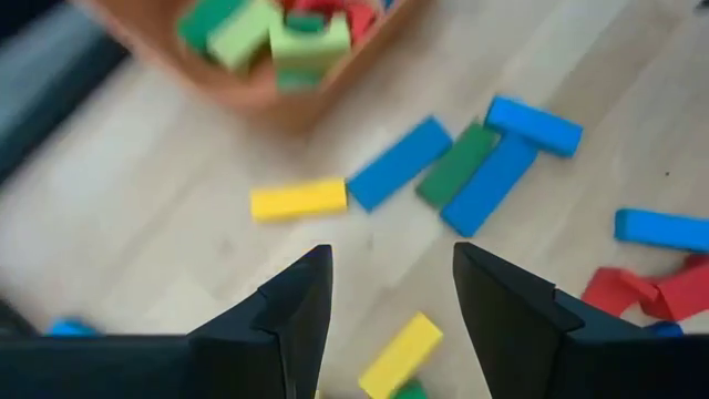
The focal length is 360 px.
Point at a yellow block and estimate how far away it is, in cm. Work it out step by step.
Location: (298, 200)
Edges: (251, 207), (347, 194)
Span in pixels = √((347 - 251)² + (207 - 194)²) = 97 px
True span ≈ 7.7 cm
Depth = focal length × true span / span in pixels = 360 × 7.7 / 97 = 28.6 cm
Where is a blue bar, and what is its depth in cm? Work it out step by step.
Location: (400, 163)
Edges: (355, 199), (445, 127)
Span in pixels = √((445 - 355)² + (199 - 127)²) = 115 px
True span ≈ 9.5 cm
Depth = focal length × true span / span in pixels = 360 × 9.5 / 115 = 29.7 cm
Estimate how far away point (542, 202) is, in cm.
30.1
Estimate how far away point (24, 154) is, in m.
0.296
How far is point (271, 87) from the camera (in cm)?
30.5
